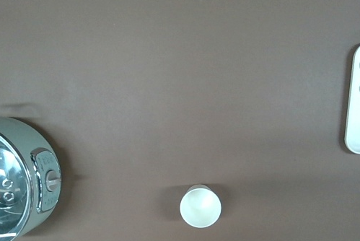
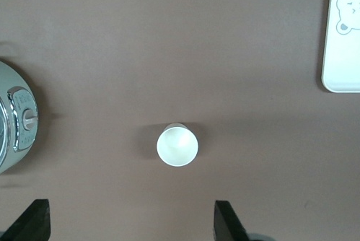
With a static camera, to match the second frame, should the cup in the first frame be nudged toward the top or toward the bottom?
toward the top

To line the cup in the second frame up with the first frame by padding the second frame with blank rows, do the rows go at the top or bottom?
top

